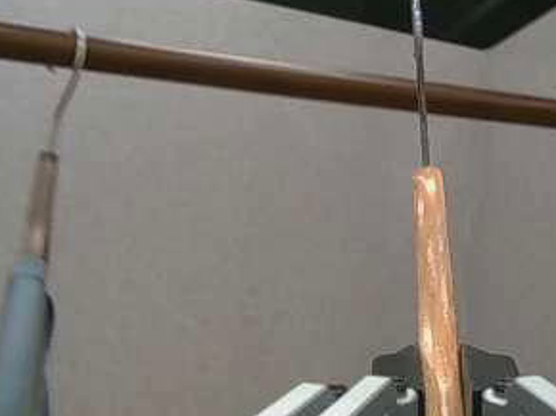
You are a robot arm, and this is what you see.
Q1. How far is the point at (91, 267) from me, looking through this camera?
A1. 1211 millimeters

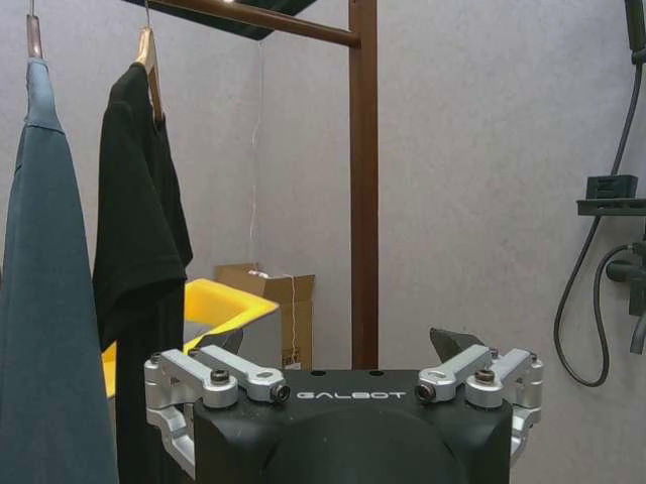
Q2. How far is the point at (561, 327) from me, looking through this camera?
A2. 845 millimeters

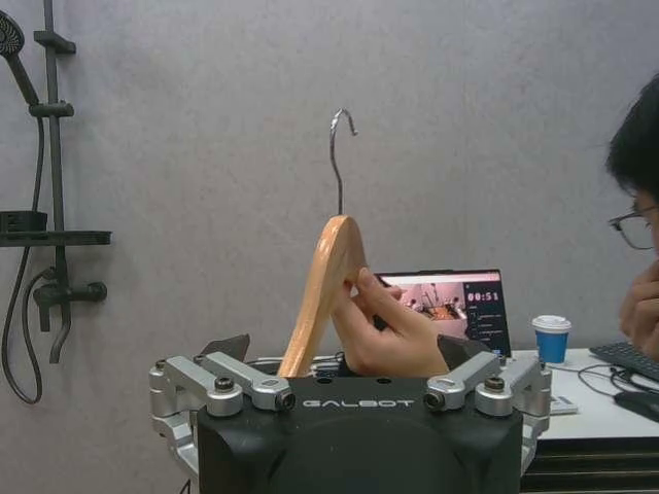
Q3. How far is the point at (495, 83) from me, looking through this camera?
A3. 1177 millimeters

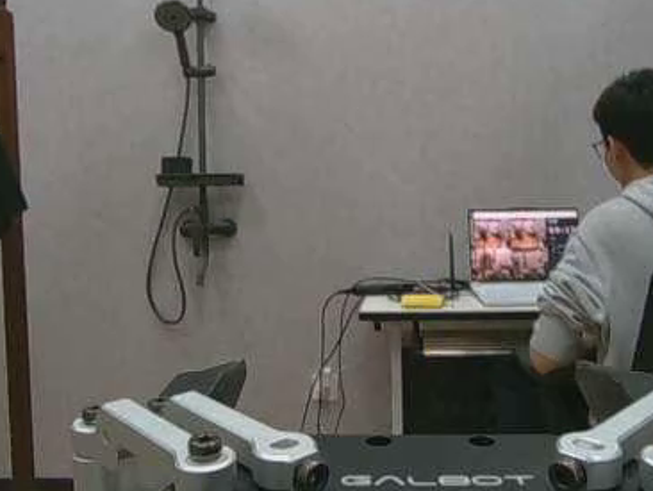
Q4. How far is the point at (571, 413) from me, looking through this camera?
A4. 1350 millimeters

